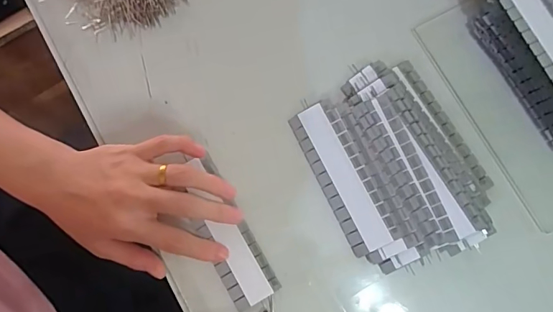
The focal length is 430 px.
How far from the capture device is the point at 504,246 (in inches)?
13.65

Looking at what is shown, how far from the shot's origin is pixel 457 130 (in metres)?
0.365

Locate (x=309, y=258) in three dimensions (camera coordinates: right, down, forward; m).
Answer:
(0.027, 0.082, 0.348)

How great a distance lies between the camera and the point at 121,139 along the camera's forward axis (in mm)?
366

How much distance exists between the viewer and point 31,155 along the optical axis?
1.088ft

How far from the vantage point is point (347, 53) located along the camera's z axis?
37.6 centimetres

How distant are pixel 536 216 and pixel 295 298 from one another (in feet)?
0.679

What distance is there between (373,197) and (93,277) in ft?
1.016

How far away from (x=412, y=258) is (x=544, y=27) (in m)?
0.206

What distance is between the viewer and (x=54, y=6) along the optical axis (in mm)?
387

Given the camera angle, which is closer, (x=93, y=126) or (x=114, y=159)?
(x=114, y=159)

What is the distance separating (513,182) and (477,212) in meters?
0.058

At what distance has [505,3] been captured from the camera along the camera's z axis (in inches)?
13.48

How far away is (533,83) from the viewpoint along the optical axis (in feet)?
1.161

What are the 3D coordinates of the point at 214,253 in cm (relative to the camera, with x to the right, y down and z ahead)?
(-4.9, 7.6, 34.0)

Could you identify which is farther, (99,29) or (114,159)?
(99,29)

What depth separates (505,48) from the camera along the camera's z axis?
0.362 metres

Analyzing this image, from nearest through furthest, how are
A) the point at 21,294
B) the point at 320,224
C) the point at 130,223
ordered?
the point at 130,223
the point at 320,224
the point at 21,294

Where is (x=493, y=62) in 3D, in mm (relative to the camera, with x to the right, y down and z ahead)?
(187, -80, 374)

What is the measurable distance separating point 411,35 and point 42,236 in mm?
415

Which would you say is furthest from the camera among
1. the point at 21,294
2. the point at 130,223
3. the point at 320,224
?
the point at 21,294

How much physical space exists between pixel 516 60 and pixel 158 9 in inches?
12.11
